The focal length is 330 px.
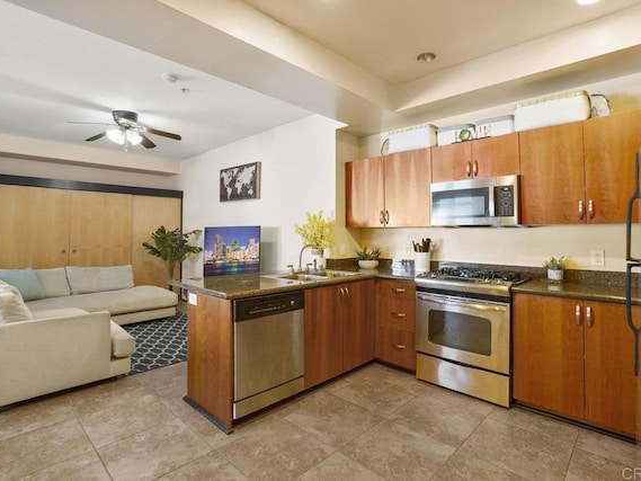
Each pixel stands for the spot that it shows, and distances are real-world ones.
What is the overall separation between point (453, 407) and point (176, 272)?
5659 mm

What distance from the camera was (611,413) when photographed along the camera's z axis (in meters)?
2.10

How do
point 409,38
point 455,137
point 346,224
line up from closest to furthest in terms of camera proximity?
1. point 409,38
2. point 455,137
3. point 346,224

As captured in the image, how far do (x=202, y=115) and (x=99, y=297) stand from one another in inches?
112

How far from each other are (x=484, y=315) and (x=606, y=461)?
101 cm

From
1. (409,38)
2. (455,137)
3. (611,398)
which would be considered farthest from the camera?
(455,137)

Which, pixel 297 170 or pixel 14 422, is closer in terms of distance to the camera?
pixel 14 422

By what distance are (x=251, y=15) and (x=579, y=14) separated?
84.8 inches

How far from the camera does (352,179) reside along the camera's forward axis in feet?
12.5

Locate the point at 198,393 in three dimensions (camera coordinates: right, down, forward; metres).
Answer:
(-0.90, 1.13, 2.45)

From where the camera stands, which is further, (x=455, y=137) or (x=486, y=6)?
(x=455, y=137)

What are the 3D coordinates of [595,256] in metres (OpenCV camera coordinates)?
(2.17, 0.12, 2.65)

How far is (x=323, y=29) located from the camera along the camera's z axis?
242 centimetres

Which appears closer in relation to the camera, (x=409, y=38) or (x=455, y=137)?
(x=409, y=38)

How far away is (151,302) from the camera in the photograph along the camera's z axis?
474 centimetres

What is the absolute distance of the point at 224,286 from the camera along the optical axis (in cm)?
237

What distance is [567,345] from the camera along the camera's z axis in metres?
2.26

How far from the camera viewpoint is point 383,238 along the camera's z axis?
12.9 ft

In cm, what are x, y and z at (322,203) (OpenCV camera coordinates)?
(2, -44, 392)

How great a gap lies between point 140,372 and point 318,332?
5.91 ft

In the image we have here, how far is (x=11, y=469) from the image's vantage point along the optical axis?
5.93 ft

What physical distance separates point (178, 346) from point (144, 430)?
5.67 feet

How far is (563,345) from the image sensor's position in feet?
7.44
